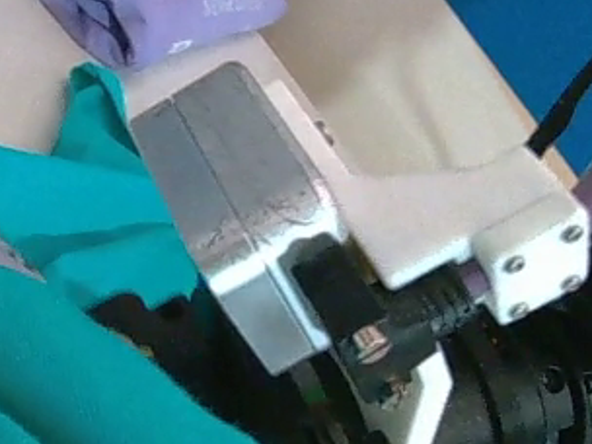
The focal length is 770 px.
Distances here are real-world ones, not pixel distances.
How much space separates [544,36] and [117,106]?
15.21 inches

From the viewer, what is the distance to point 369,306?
0.380ft

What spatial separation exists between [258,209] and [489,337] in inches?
3.73

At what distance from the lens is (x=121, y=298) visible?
0.604ft

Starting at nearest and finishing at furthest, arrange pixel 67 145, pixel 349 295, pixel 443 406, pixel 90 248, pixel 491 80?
pixel 349 295 → pixel 443 406 → pixel 90 248 → pixel 67 145 → pixel 491 80

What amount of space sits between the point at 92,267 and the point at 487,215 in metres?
0.265

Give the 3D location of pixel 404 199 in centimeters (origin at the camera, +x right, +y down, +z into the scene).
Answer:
(1.6, -0.3, 11.8)

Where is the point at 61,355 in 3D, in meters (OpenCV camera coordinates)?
(-0.028, 0.016, 0.088)

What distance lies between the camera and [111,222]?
38.7 centimetres

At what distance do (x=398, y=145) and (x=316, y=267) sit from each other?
63.6cm

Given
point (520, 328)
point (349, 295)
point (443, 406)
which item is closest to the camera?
point (349, 295)

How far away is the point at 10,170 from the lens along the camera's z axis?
0.347m

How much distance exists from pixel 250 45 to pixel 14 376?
601 mm

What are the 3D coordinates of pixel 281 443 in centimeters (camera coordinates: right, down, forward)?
(-0.3, 4.5, 15.4)

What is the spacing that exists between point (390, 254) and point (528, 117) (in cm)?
61.2

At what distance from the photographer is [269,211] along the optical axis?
114 mm

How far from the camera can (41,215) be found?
35.9 centimetres

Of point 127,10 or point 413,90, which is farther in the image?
point 413,90

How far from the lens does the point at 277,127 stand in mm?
123

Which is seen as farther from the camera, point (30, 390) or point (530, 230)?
point (530, 230)

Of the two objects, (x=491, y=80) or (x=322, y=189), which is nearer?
(x=322, y=189)

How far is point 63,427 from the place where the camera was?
0.273 ft

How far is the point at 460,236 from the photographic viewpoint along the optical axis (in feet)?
0.380
